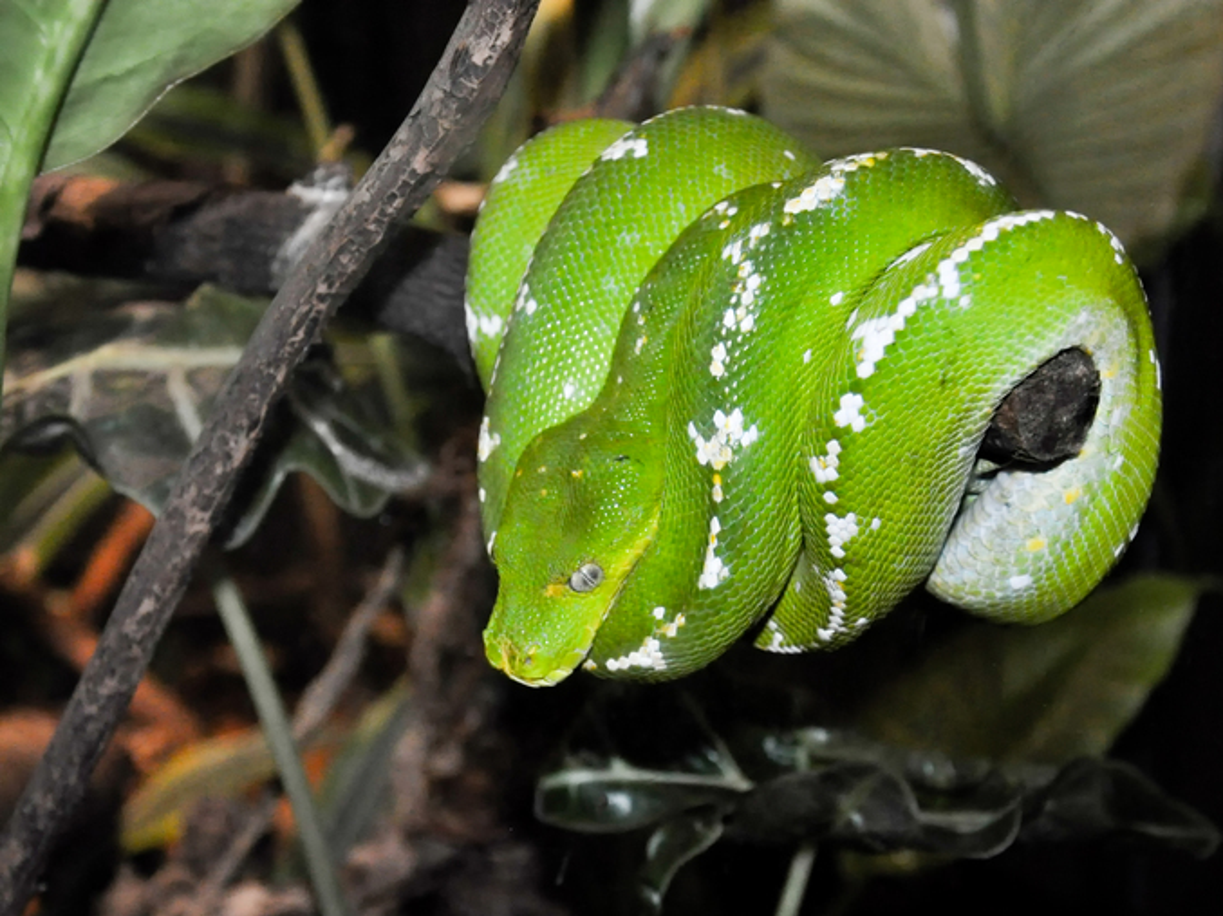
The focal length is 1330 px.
To pick up the dark branch located at (233,250), how wide is it across?
A: 3.3 centimetres
B: 6.3 centimetres
A
Can you see whether the leaf located at (1041,676) or the large leaf located at (833,794) is farther from the camera?
A: the leaf
B: the large leaf
A
Please tell me the depth of the dark branch located at (233,250) as seen from the camera.
A: 21.2 centimetres
B: 43.3 centimetres
C: 10.4 centimetres
B
